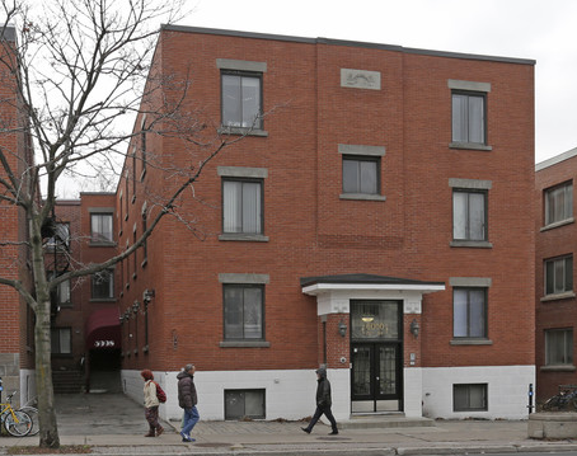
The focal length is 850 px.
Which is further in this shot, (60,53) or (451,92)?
(451,92)

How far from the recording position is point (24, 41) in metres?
17.8

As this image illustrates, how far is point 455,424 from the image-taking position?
2438cm

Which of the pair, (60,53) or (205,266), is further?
(205,266)

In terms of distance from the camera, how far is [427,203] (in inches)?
1047

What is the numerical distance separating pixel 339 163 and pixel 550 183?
549 inches

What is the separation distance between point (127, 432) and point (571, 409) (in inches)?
651

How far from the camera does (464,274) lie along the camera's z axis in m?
26.8

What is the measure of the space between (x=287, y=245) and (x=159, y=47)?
274 inches

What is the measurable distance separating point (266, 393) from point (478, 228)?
344 inches

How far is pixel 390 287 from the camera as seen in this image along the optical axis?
24223mm

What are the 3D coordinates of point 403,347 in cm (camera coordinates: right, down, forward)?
(339, 352, 2478)

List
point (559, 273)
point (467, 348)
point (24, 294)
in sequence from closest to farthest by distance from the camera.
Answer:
1. point (24, 294)
2. point (467, 348)
3. point (559, 273)

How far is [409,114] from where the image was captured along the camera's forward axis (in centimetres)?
2662

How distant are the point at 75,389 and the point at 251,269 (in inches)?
812

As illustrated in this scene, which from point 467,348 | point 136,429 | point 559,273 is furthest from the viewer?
point 559,273

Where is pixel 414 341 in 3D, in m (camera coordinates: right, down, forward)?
(3.74, 3.34, 24.86)

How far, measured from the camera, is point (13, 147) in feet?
78.2

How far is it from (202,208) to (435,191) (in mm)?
7399

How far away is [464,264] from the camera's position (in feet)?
87.9

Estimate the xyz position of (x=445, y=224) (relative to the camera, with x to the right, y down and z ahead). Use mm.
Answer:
(4972, -122, 26713)

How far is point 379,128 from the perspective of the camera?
2621 cm

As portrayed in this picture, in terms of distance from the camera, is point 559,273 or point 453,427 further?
point 559,273
